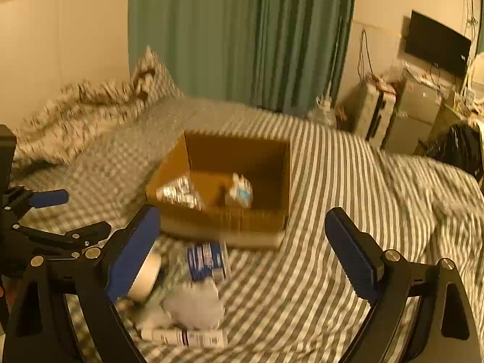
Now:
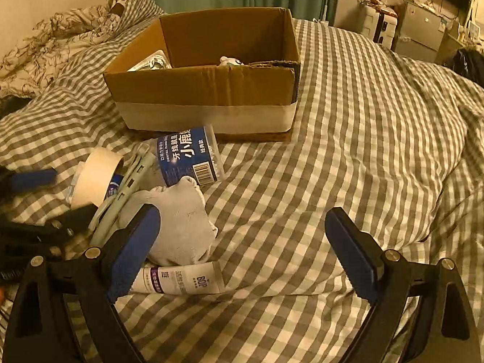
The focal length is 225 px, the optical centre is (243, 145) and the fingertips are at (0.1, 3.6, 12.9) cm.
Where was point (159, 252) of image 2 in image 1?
[188, 321]
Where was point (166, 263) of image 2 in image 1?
[192, 328]
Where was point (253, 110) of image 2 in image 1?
[255, 235]
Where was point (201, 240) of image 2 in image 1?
[215, 317]
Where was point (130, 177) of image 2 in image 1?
[172, 278]
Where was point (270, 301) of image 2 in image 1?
[255, 354]
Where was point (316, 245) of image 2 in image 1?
[288, 323]
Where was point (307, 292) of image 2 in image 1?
[279, 350]
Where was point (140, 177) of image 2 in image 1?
[179, 280]
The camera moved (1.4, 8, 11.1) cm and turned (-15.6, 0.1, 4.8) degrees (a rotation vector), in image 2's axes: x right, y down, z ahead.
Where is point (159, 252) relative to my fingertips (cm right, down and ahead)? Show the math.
Match in image 1: (188, 321)
Lens distortion: large, but it has little effect on this depth
Without the rotation = (188, 321) rotated by (15.6, -0.1, -4.8) degrees = (206, 241)
Shift in x = 206 - 159 = 47 px
Pixels from centre = 206 - 243 = -37 px
Depth = (focal length · move right - pixels from centre · move ahead) / shift = (225 · 1.4 - (-37) · 11.1) / 47 = (315 - (-410.7)) / 47 = 725.7 / 47 = 15.4 cm
Right of the camera ≈ -6.6 cm
Down from the camera ≈ 8.5 cm
From the fingertips = (right, down, depth) - fingertips = (-6.6, 8.5, 15.4) - (0.1, 3.6, 12.9) = (-6.7, 4.9, 2.5) cm
Between the fingers? no
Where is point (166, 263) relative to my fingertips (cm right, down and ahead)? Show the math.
Match in image 1: (192, 328)
Lens distortion: large, but it has little effect on this depth
Without the rotation = (192, 328) rotated by (15.6, -0.1, -4.8) degrees = (210, 246)
Shift in x = 210 - 166 = 44 px
Pixels from centre = 210 - 243 = -33 px
Depth = (focal length · move right - pixels from centre · move ahead) / shift = (225 · 1.4 - (-33) · 11.1) / 44 = (315 - (-366.3)) / 44 = 681.3 / 44 = 15.5 cm
Right of the camera ≈ -6.2 cm
Down from the camera ≈ 9.5 cm
From the fingertips = (right, down, depth) - fingertips = (-6.2, 9.5, 15.5) - (0.1, 3.6, 12.9) = (-6.3, 5.9, 2.6) cm
Between the fingers? no
